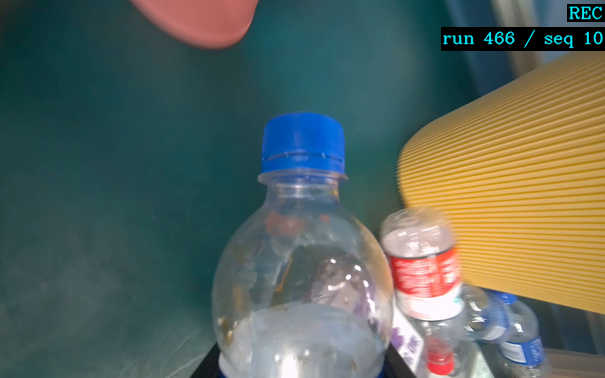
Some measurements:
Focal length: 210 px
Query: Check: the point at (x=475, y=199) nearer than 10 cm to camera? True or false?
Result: false
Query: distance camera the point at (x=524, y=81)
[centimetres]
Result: about 20.6 cm
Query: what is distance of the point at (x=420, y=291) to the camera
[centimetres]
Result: about 18.3 cm
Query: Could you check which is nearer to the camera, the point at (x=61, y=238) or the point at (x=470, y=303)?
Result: the point at (x=61, y=238)
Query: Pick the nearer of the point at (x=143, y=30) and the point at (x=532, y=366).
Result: the point at (x=143, y=30)
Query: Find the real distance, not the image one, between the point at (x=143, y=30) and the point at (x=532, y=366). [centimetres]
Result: about 57.0 cm
